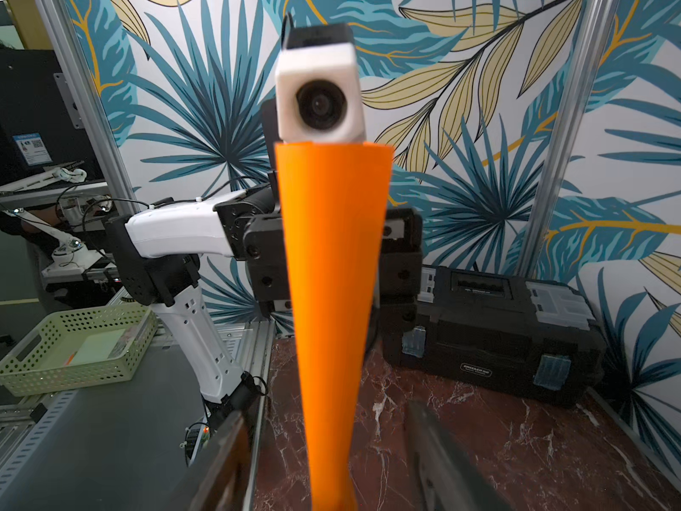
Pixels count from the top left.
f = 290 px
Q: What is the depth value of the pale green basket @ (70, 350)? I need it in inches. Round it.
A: 30 in
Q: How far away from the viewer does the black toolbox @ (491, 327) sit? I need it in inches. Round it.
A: 23 in
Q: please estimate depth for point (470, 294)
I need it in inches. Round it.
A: 26 in
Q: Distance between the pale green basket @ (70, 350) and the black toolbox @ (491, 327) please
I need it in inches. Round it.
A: 42 in
